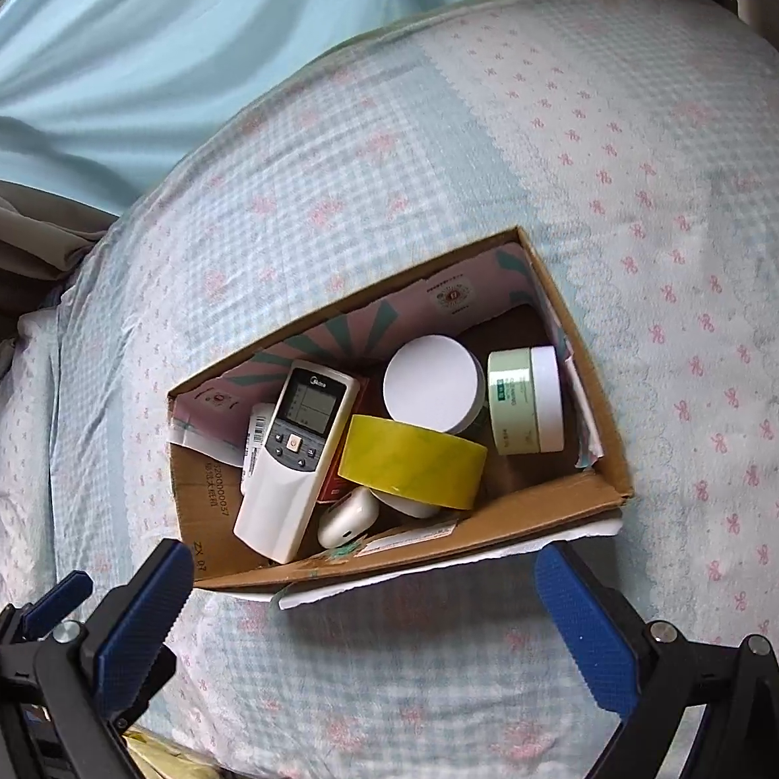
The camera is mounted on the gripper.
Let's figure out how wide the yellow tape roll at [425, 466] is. 0.042 m
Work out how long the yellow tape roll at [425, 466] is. 0.089 m
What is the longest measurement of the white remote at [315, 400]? 0.156 m
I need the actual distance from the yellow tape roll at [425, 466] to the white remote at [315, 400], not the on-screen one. 0.110 m
